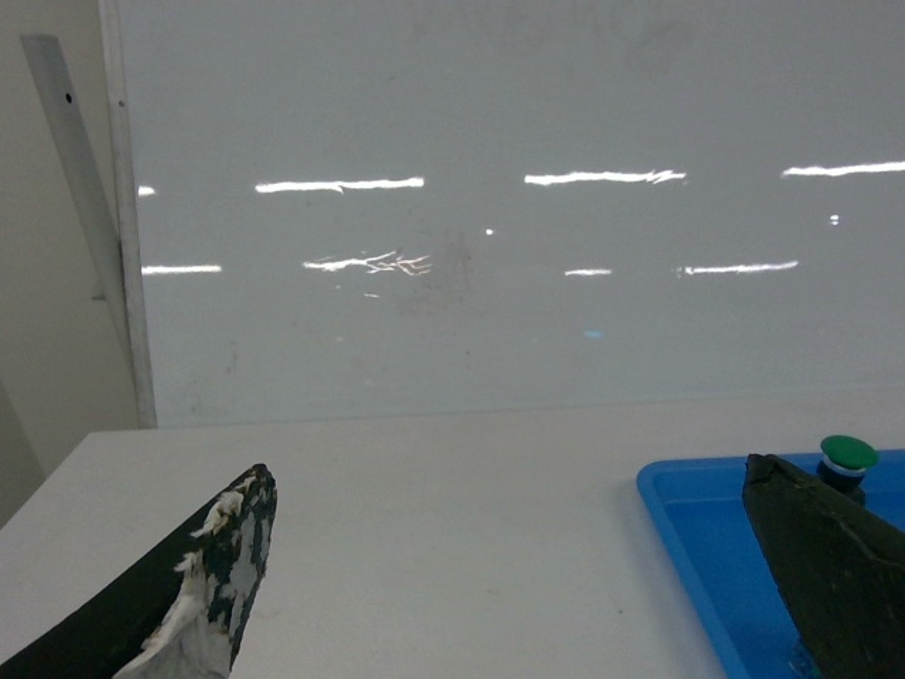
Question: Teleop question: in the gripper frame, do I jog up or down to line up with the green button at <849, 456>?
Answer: down

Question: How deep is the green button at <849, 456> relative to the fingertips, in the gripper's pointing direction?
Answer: approximately 26 centimetres

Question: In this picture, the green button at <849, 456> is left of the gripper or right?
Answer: right

